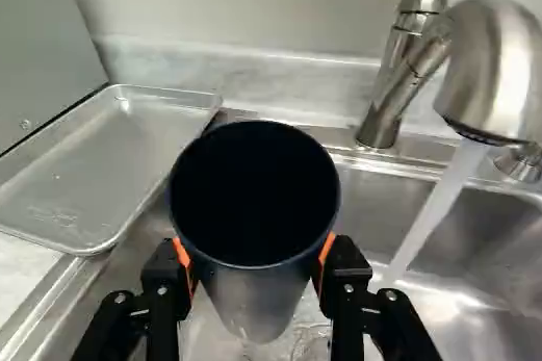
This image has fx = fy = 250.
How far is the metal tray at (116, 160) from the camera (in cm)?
33.7
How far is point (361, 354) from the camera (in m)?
0.093
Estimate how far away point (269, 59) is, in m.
0.402
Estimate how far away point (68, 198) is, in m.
0.302
